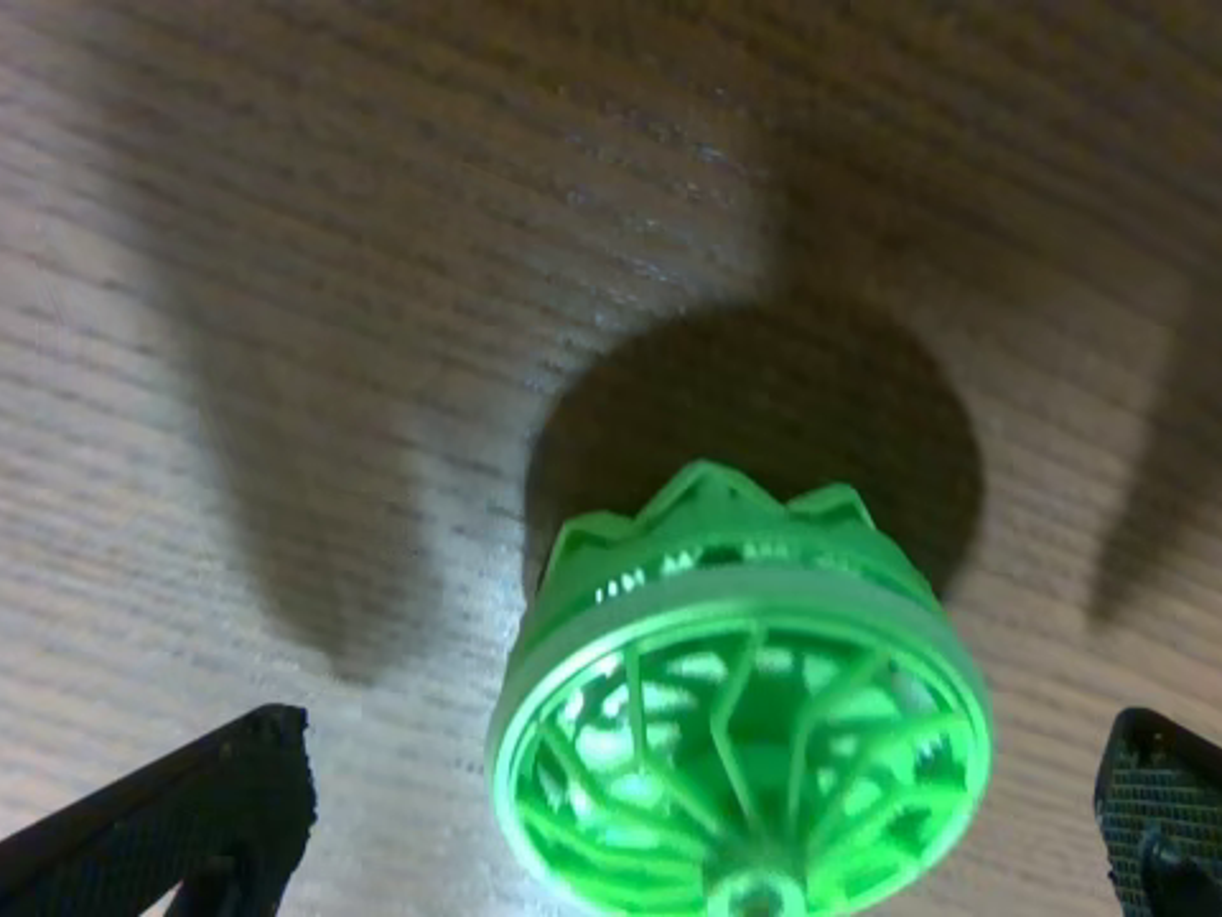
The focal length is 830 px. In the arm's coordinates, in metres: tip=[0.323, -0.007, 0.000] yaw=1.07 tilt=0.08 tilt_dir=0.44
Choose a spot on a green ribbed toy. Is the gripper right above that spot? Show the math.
Green ribbed toy: at (742, 729)
Where the gripper would land: (684, 752)
Offset right in the picture ≈ 0.004 m
Offset up in the picture ≈ 0.017 m
Picture right, in the arm's axes = (cos(yaw), sin(yaw)) = (cos(1.07), sin(1.07)) = (0.480, 0.877)
Picture up, in the arm's axes = (-sin(yaw), cos(yaw)) = (-0.877, 0.480)
Move = offset right × picture right + offset up × picture up = 0.004 × (0.480, 0.877) + 0.017 × (-0.877, 0.480) = (-0.013, 0.012) m
New position = tip + move = (0.323, -0.007) + (-0.013, 0.012) = (0.310, 0.005) m
Length of the move = √((-0.013)² + 0.012²) = 0.018 m
Lined up (within 0.02 m)? 0.018 < 0.02, so yes
